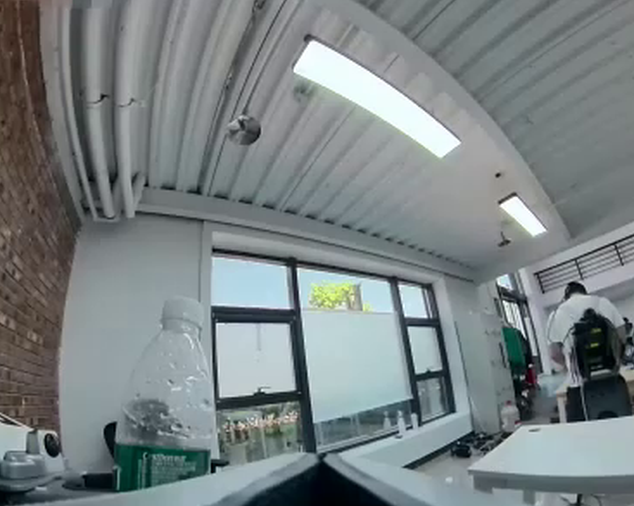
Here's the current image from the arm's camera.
Query: The spot at pixel (251, 442) is how far from the spot at pixel (303, 360), in metres?
Result: About 0.97 m, straight-line.
Query: Distance of the spot at pixel (296, 168) relative to the spot at pixel (418, 399), in metres?
Result: I'd say 3.21 m.
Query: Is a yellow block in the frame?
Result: No.
